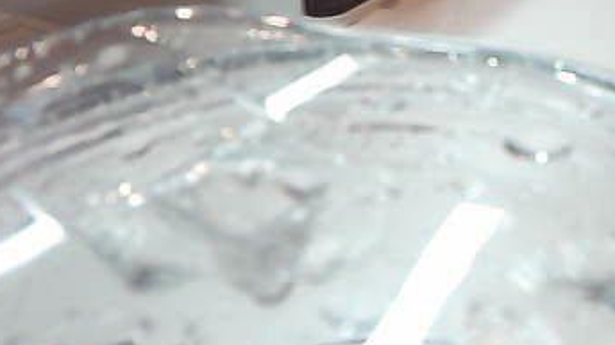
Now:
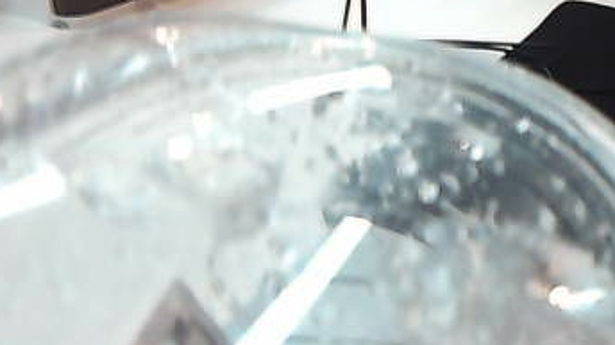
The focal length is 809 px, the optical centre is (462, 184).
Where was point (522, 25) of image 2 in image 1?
out of view
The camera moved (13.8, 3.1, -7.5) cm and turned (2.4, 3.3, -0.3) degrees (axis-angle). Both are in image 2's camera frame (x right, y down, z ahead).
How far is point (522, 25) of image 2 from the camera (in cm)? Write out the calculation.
Match in image 1: out of view, so can't triangulate
Depth: about 56.4 cm
